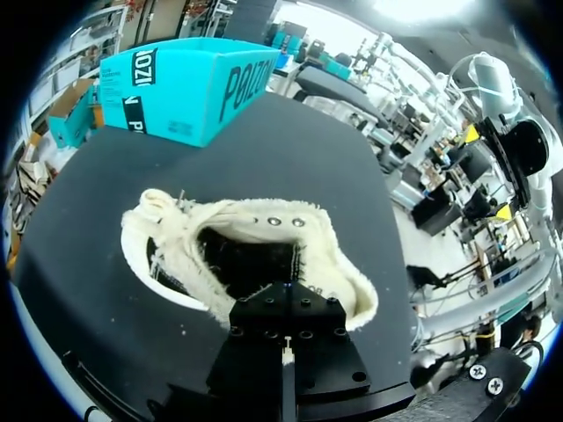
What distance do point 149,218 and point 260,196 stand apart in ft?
0.521

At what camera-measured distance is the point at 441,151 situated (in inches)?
69.69

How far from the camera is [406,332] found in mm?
209

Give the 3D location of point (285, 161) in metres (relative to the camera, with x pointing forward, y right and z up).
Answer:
(0.317, -0.008, 0.100)

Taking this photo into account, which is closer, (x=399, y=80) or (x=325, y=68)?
(x=399, y=80)

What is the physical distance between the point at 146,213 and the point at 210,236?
0.182 ft

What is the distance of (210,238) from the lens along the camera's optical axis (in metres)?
0.129

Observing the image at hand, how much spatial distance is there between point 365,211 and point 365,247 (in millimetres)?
81

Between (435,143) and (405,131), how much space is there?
7.284ft

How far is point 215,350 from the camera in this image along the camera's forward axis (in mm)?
130

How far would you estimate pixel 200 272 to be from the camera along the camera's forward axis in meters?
0.101

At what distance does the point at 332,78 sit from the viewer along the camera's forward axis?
142.5 centimetres

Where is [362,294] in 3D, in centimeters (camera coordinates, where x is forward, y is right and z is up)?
(17.9, 7.9, -8.3)

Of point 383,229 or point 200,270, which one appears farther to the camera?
point 383,229

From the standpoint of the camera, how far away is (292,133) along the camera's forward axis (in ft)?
1.274

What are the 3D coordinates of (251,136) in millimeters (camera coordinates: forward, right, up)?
(325, -74, 155)

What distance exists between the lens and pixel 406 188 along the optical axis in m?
1.686

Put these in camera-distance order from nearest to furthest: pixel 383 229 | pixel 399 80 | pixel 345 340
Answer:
pixel 345 340, pixel 383 229, pixel 399 80

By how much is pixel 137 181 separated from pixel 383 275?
387 mm

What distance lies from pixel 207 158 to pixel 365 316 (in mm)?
295

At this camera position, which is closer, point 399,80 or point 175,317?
point 175,317

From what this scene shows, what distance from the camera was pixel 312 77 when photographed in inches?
40.67

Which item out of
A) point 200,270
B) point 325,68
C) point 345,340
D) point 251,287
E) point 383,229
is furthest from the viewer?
point 325,68
